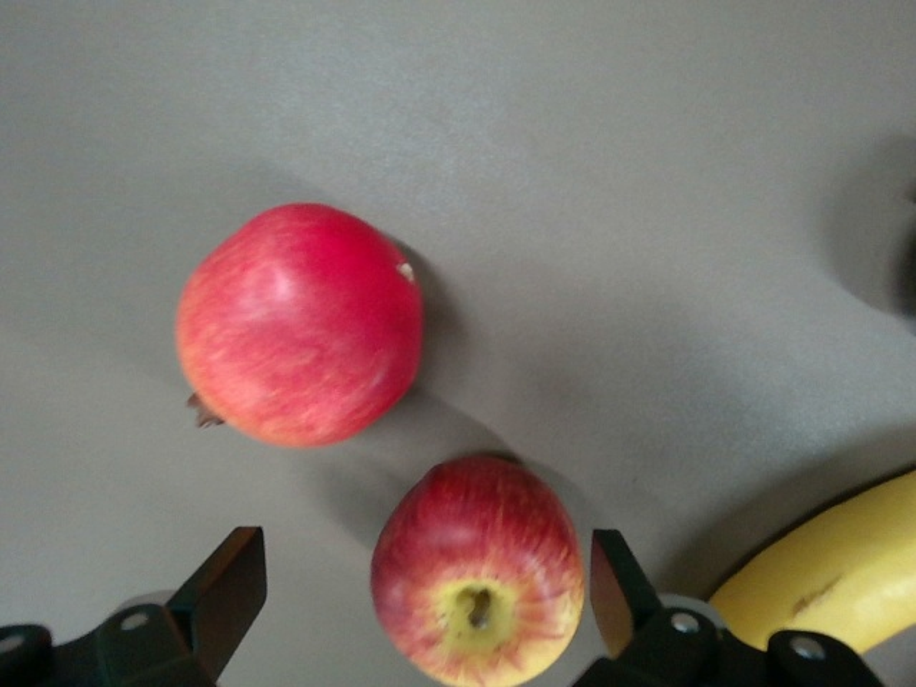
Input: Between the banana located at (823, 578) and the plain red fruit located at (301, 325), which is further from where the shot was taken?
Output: The banana is deeper.
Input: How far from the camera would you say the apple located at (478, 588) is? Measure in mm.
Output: 173 millimeters.
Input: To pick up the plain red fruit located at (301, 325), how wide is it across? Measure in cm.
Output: About 7.6 centimeters across.
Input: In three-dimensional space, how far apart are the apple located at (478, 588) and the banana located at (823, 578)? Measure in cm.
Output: Roughly 12.2 centimeters.
